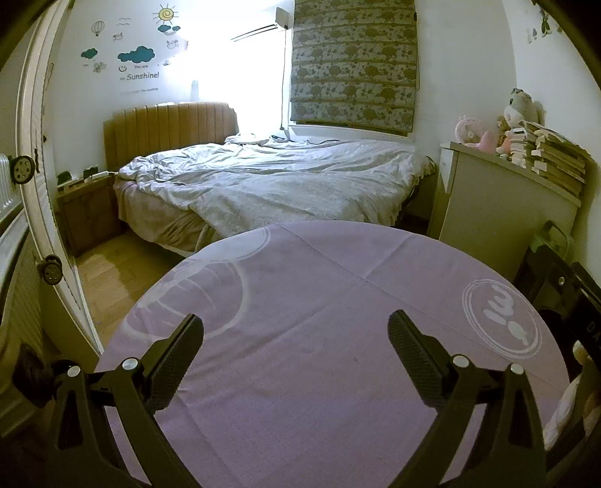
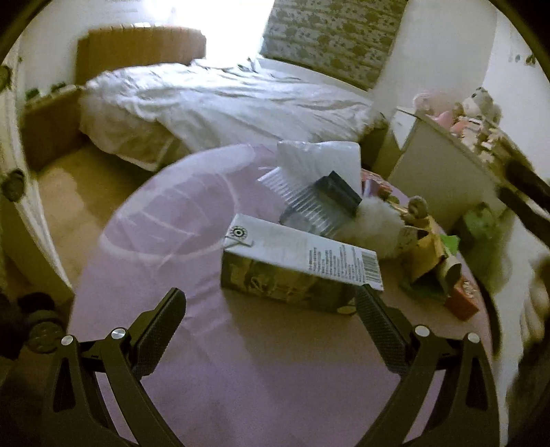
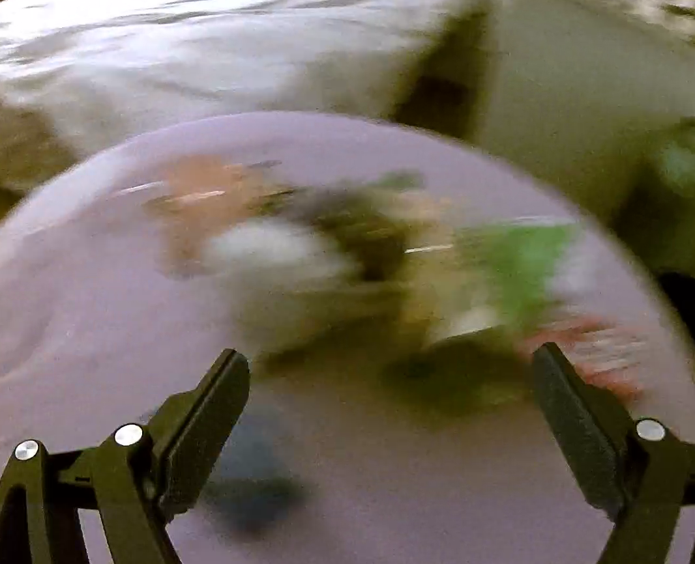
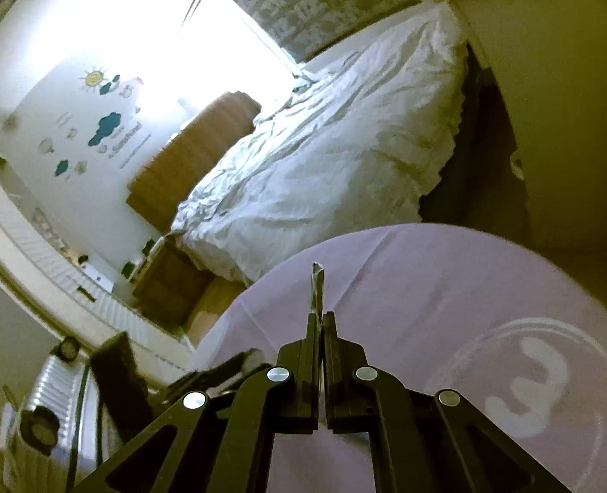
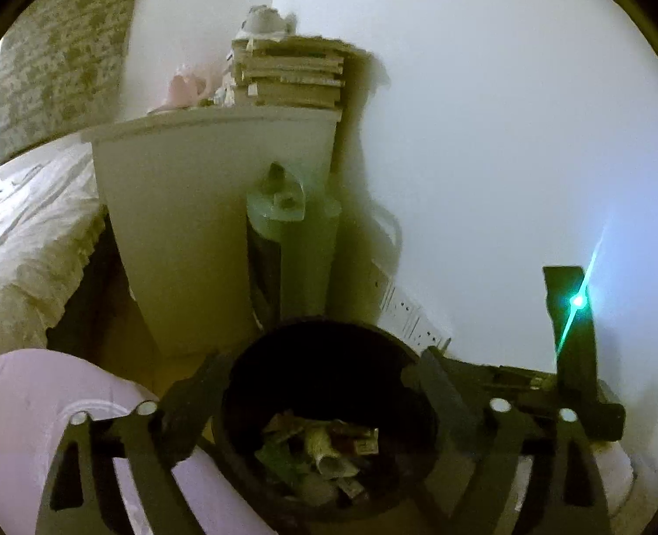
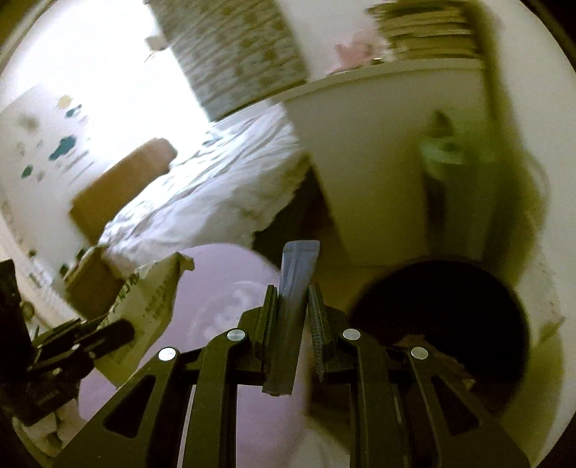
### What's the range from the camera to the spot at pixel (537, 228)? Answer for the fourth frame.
55.5 centimetres.

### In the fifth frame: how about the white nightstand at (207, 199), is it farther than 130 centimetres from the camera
No.

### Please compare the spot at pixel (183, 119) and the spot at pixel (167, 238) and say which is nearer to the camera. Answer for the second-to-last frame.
The spot at pixel (183, 119).

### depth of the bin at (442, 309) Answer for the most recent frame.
32.9 centimetres.

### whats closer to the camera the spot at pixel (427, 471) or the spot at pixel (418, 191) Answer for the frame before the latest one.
The spot at pixel (427, 471).

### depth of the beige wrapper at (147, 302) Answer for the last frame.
13.6 centimetres.

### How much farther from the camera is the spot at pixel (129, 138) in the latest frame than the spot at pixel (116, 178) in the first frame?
70.1 centimetres.

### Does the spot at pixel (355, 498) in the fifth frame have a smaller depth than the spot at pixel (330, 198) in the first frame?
Yes.

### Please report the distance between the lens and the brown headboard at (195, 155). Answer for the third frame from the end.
224.9 centimetres.

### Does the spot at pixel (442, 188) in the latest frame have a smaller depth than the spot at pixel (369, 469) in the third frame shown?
No.

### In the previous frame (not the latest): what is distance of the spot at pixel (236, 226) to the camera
65.8 centimetres.

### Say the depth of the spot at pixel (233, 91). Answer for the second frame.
129.3 centimetres.

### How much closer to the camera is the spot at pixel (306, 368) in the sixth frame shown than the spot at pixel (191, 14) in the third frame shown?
78.5 centimetres.

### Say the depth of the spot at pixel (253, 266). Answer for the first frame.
30.2 centimetres.

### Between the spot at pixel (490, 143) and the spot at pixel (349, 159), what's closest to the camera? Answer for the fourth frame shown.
The spot at pixel (349, 159).

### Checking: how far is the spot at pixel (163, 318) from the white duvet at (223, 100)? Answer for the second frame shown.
97.9 centimetres.

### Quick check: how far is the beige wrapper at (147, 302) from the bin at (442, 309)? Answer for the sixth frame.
44.6 centimetres.

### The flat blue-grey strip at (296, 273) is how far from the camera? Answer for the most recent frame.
14.4 centimetres.

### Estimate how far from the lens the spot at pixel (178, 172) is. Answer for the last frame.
220.0 centimetres.

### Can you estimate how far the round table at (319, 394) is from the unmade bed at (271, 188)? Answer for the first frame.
73.4 centimetres.

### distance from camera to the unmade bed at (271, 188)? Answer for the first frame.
80.2 centimetres.

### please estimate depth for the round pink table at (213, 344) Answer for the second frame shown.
12.2 centimetres.

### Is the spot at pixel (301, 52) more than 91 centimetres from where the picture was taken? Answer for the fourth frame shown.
Yes.

